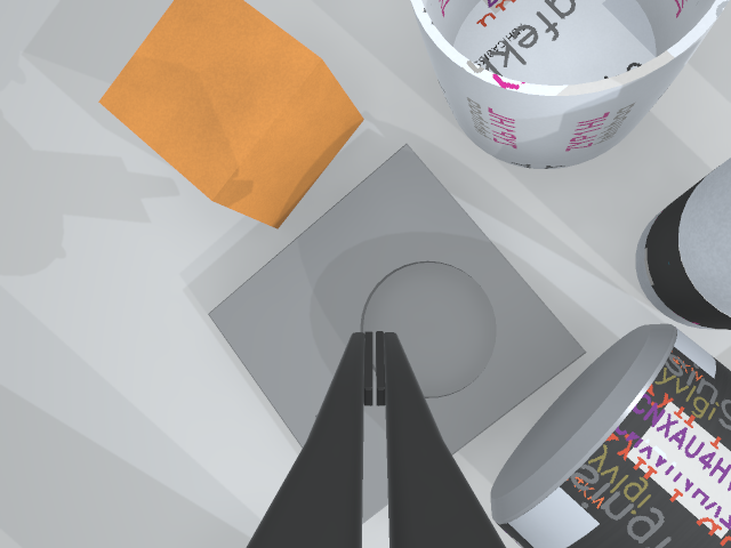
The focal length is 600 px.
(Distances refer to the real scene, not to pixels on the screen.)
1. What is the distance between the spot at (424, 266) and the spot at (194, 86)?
4 in
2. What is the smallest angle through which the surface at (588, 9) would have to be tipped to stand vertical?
90 degrees
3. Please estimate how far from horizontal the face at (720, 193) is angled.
63 degrees
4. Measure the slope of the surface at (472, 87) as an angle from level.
90 degrees
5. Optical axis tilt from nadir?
14 degrees
